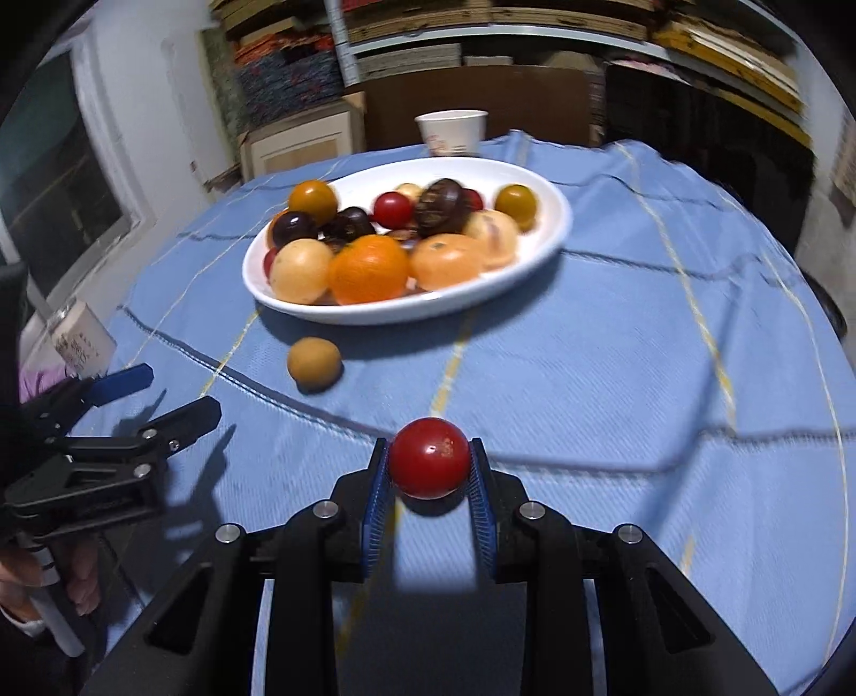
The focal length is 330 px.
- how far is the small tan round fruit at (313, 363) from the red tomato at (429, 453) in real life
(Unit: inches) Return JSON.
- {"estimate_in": 3.3}
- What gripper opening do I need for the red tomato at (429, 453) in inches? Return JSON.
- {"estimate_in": 1.1}
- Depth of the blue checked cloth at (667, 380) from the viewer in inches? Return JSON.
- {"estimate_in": 5.7}
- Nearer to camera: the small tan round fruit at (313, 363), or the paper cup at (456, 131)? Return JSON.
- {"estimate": "small tan round fruit"}
